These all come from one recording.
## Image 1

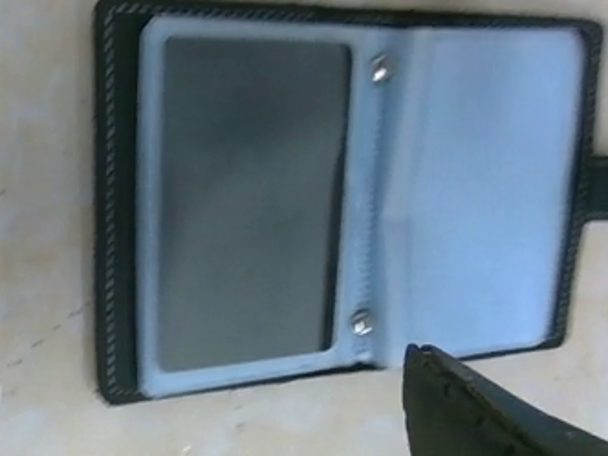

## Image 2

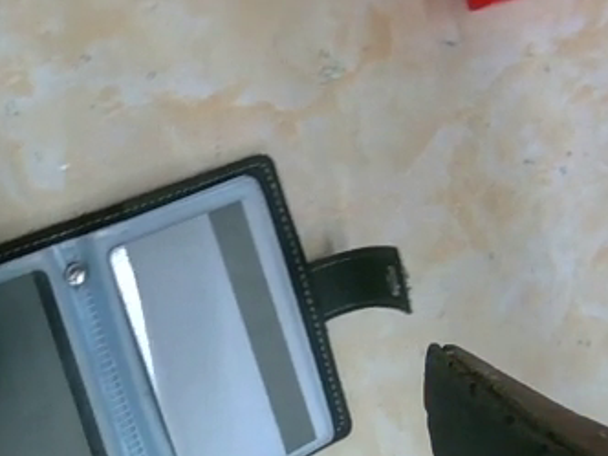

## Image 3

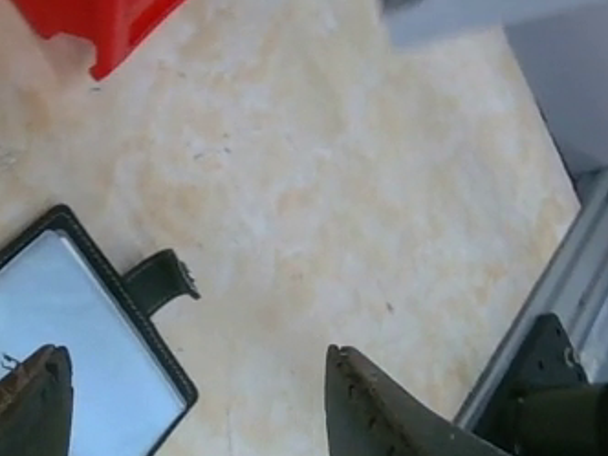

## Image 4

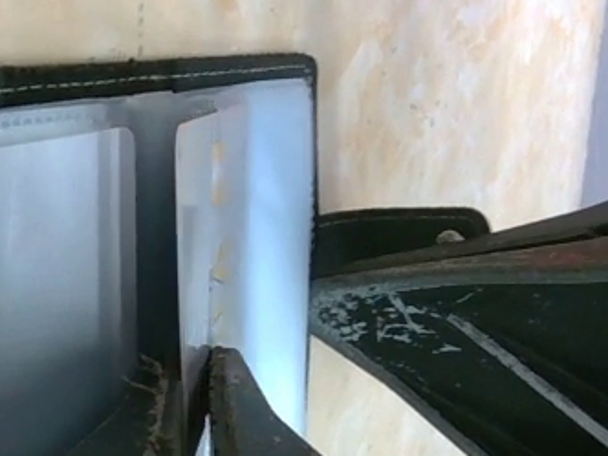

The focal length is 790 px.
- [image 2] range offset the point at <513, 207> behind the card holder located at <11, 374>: 12.1 centimeters
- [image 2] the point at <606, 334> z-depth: 36.5 centimeters
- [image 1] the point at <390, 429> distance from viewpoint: 25.5 centimeters
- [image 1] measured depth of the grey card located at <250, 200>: 20.6 centimeters
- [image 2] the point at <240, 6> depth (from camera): 26.8 centimeters
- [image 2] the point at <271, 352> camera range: 25.9 centimeters
